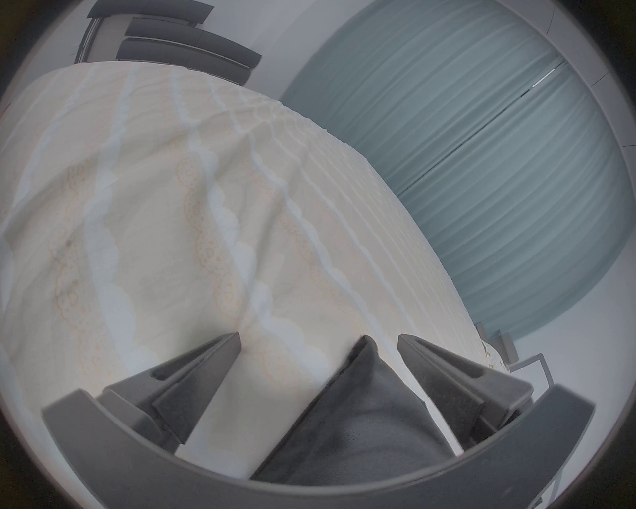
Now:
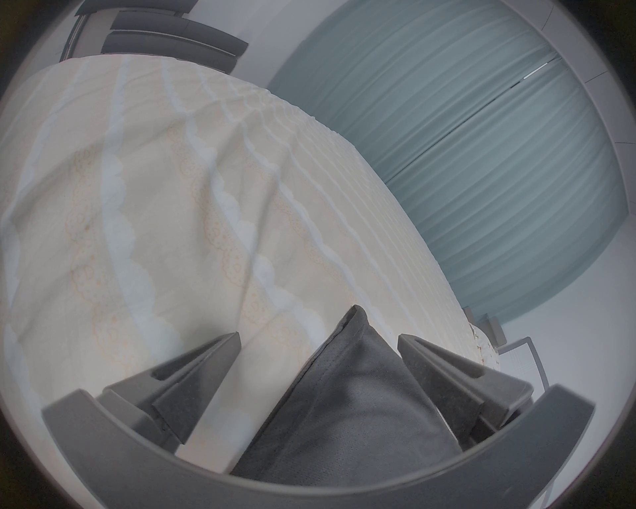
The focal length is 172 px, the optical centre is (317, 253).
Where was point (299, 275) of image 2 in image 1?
[305, 306]
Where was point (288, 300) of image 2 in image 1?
[291, 336]
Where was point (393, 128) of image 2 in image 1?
[405, 140]
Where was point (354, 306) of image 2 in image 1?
[364, 337]
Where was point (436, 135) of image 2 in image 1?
[448, 147]
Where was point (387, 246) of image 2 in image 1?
[400, 264]
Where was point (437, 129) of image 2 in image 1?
[449, 141]
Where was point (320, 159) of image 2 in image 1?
[331, 172]
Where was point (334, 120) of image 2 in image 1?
[346, 132]
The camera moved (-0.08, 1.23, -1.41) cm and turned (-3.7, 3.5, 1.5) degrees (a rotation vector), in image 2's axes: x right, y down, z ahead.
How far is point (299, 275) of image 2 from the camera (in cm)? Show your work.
In image 1: (305, 306)
Lens distortion: small
Corrected for the turn = (305, 306) rotated by (3.7, -3.5, -1.5) degrees = (296, 295)
Shift in y = 295 - 275 = 20 px
Pixels from centre = 295 - 253 = 42 px
Depth = (focal length * move down - pixels from centre * move ahead) / shift = (172 * 1.23 - 42 * (-1.41)) / 20 = (211.56 - (-59.22)) / 20 = 270.78 / 20 = 13.5 cm
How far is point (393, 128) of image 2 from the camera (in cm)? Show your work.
In image 1: (405, 140)
Lens distortion: too large to triangulate
Estimated depth ~ 105.4 cm
